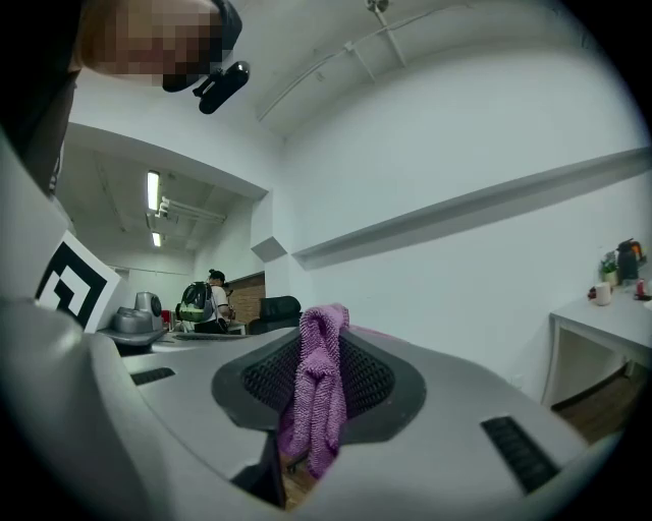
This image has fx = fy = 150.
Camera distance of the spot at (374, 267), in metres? Maybe 1.071 metres.
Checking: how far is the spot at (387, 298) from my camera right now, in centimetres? Estimated at 98.8 centimetres.
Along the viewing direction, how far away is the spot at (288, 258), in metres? Its depth is about 1.370 metres.
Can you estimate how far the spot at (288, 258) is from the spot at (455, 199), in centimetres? roughly 130.7 centimetres
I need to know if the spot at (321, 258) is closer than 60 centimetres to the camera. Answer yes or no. no
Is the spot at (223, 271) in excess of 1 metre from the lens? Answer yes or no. yes
